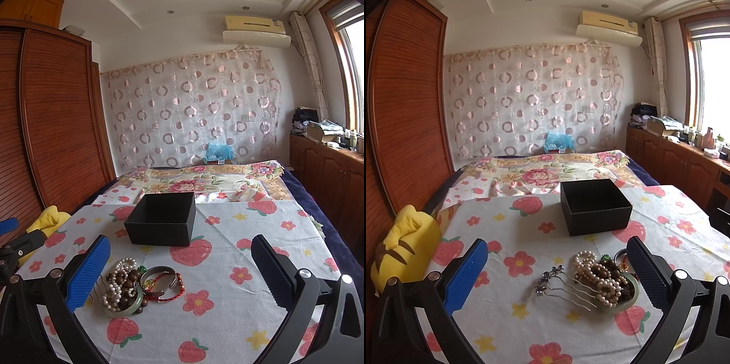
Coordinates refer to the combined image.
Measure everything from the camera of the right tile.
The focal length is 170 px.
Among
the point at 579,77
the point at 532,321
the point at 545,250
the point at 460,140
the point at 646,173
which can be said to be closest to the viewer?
the point at 532,321

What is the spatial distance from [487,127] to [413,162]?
55.18 inches

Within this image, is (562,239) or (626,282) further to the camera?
(562,239)

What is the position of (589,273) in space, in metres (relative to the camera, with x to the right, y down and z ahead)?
(0.061, 0.138, 0.229)

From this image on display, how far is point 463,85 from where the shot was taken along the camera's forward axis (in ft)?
5.76

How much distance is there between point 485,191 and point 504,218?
702 mm

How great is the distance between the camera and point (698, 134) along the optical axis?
4.007 feet

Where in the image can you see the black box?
[596, 207]

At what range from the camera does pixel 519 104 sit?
1961 millimetres

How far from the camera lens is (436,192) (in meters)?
0.96

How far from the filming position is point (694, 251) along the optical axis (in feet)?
0.78

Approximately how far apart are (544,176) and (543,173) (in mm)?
66

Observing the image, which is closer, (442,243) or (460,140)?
(442,243)

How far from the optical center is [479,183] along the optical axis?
108.5cm

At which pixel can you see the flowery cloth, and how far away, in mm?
(530,322), 175 mm

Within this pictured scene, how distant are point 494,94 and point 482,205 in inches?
74.99

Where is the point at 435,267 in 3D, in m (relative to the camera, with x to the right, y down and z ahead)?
(-0.219, 0.159, 0.247)

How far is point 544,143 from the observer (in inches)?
86.90

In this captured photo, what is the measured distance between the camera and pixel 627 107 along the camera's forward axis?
205.0 cm
